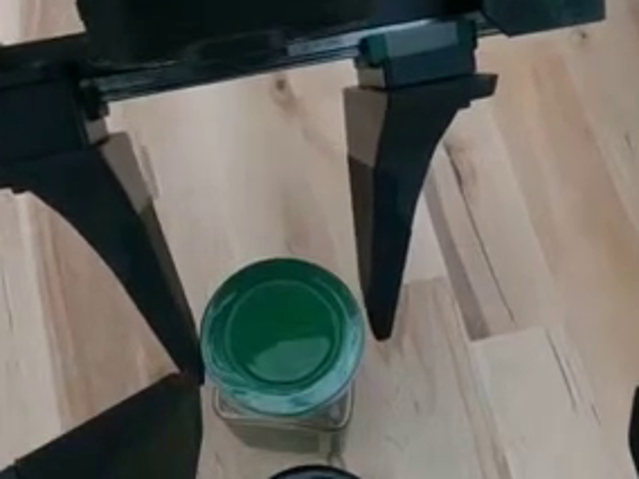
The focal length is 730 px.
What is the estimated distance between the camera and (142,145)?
34.3cm

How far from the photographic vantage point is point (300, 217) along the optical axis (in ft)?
1.080

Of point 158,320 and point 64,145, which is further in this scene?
point 158,320

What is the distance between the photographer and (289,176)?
0.337 m

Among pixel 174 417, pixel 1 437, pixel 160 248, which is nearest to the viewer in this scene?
pixel 174 417

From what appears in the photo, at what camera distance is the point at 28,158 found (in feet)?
0.557

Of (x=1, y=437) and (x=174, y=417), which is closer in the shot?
(x=174, y=417)

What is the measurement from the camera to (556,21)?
6.99 inches

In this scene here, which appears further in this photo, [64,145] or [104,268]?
[104,268]

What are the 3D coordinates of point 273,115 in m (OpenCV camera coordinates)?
(-0.021, -0.058, 0.349)

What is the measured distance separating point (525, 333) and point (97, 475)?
261 mm

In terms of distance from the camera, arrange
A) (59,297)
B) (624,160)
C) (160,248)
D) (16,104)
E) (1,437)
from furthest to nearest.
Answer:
1. (624,160)
2. (59,297)
3. (1,437)
4. (160,248)
5. (16,104)

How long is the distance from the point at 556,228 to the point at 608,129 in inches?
2.35

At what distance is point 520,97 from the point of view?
1.155 ft

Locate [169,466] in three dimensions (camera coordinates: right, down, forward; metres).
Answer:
(-0.019, 0.028, 0.090)

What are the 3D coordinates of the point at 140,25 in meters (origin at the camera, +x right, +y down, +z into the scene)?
(-0.029, -0.035, 0.124)

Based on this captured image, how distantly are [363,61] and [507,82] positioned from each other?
0.596 ft

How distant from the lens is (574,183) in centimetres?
33.5

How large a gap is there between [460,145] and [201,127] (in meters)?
0.121

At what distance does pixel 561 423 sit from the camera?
0.293 metres

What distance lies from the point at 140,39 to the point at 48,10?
28.0cm

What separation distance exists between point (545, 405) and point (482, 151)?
0.395 ft

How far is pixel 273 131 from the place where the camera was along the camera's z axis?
0.346m
